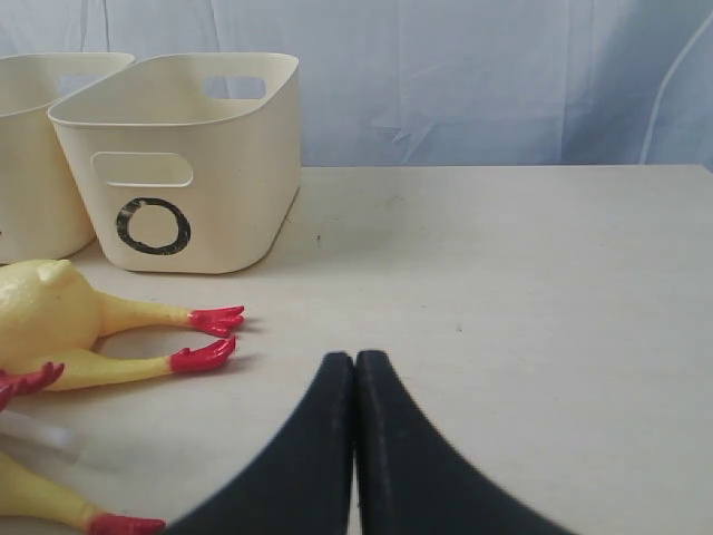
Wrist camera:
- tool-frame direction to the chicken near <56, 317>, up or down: down
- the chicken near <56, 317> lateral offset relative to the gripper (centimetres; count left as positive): 19
